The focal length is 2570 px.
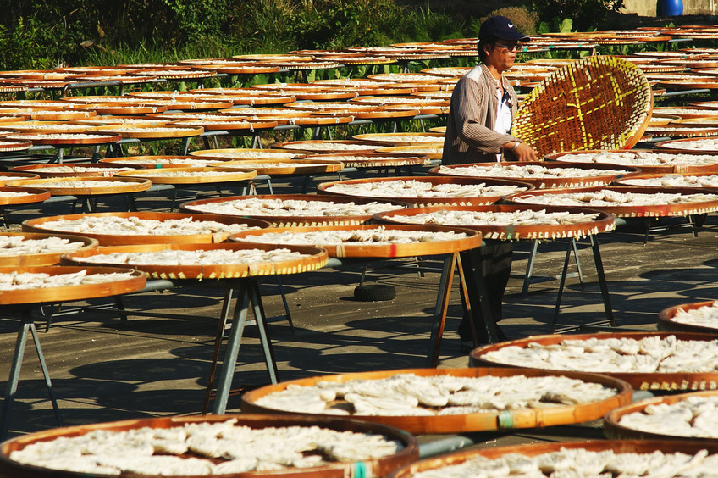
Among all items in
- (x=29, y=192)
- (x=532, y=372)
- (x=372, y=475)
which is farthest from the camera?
(x=29, y=192)

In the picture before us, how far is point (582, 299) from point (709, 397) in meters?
12.3

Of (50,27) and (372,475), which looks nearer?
(372,475)

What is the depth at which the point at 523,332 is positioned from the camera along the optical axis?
15.6 metres

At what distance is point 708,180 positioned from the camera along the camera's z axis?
12332mm

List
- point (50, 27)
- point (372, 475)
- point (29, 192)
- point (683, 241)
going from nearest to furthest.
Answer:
point (372, 475) → point (29, 192) → point (683, 241) → point (50, 27)

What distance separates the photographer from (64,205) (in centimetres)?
2927

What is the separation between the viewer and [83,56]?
5635 cm

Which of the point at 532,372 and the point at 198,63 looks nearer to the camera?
the point at 532,372

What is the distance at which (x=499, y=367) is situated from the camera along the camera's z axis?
20.9 feet

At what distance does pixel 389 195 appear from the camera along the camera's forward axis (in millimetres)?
12189

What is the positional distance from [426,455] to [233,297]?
13541 mm

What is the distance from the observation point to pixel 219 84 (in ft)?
114

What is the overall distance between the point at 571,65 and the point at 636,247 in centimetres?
336

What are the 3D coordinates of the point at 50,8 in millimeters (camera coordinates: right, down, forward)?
(-6966, -5208, 58029)

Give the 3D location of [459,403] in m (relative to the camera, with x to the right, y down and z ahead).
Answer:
(0.23, 0.37, 5.78)

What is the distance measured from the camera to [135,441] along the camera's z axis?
17.4 ft

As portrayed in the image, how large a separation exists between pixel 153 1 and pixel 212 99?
3318cm

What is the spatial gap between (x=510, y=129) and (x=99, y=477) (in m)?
11.3

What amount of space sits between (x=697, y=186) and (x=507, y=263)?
2.72 metres

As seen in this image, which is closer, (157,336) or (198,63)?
(157,336)

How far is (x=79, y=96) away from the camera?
33400 mm

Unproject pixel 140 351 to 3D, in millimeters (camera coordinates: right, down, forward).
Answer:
(-1319, 679, 15530)
